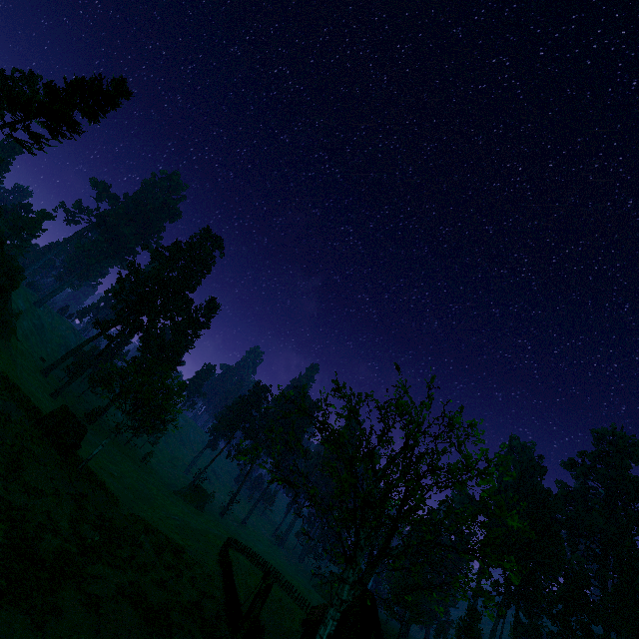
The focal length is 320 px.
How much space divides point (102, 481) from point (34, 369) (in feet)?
113

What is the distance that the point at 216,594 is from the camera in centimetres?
2617

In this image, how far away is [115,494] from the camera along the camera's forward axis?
3134 cm

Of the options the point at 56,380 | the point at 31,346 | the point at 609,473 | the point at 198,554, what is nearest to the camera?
the point at 198,554

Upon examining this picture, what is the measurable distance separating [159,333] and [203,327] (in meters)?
9.11

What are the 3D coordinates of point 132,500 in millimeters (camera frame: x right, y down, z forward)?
(-21130, 20454, 36062)

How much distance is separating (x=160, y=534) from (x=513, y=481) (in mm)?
80139

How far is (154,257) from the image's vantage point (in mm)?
64688

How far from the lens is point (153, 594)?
59.4 feet

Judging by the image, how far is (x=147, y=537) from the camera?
990 inches

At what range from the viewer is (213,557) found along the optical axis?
34.3 meters

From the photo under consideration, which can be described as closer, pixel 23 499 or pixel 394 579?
pixel 23 499

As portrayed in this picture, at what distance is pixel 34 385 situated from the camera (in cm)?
3850

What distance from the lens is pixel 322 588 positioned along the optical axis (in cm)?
6806

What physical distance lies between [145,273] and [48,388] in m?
24.7

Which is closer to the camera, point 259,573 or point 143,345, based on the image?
point 259,573

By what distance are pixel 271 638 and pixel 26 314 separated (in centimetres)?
8289

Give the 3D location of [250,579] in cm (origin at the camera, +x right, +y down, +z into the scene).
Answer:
(-858, 3216, 3950)

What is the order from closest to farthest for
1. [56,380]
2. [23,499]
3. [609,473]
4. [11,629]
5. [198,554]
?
1. [11,629]
2. [23,499]
3. [198,554]
4. [56,380]
5. [609,473]

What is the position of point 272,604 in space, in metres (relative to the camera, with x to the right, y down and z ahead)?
(-5.98, 35.94, 40.28)

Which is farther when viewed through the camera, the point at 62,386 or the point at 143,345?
the point at 143,345

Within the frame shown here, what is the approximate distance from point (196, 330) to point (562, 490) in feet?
293

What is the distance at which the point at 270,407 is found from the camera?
17453 millimetres
